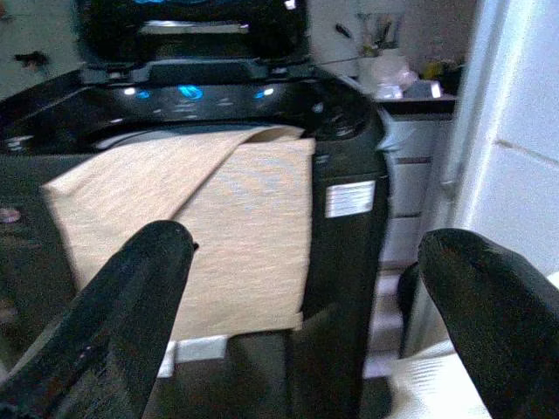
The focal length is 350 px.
- Which has more distance from the camera: pixel [452, 278] or pixel [357, 230]?
- Pixel [357, 230] is the farther one.
- distance from pixel [315, 319] to the cloth @ [218, 218]? I need it in cm. A rough figure will do.
- Looks like 21 cm.
- From pixel [100, 210], how far is pixel [506, 265]? I need it in cm. A rough figure will do.
- Roughly 39 cm.
- How far does the camera sit from the cloth @ [218, 218]? I need it in cm. A rough figure will do.
- Around 40 cm.
- i need the depth for pixel [315, 319]
I need it in cm. A rough figure will do.
- About 50 cm from the camera.
